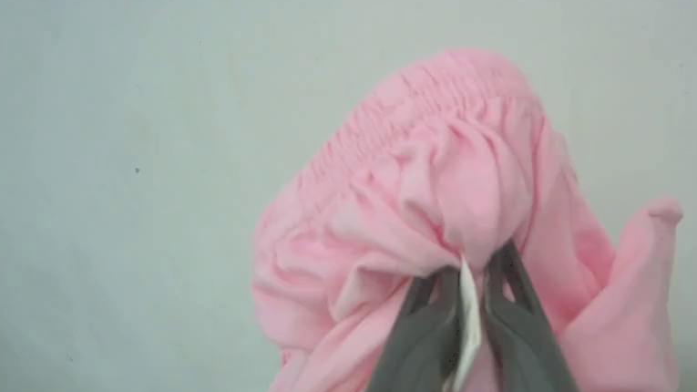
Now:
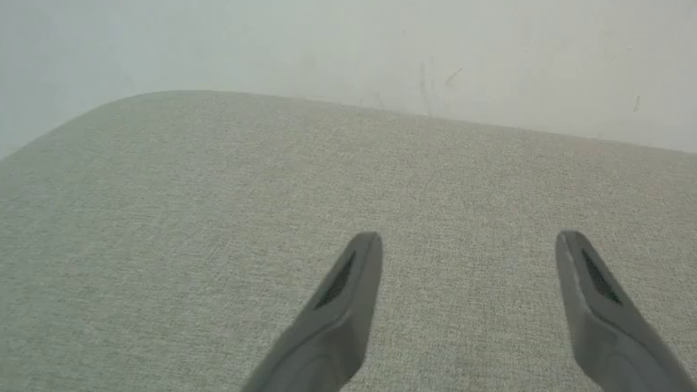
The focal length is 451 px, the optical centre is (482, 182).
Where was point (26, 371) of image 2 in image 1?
out of view
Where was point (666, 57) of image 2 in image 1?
out of view
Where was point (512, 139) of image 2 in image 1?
out of view
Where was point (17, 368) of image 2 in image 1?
out of view
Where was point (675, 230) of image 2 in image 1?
out of view
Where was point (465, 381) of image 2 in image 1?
out of view
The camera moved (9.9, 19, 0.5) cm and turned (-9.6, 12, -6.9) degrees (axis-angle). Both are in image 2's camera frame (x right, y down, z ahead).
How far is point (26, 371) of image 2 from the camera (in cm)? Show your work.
Match in image 1: out of view, so can't triangulate
Depth by eye ≈ 17.3 cm
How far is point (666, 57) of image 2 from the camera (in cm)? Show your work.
Match in image 1: out of view, so can't triangulate
Depth by eye ≈ 52.2 cm
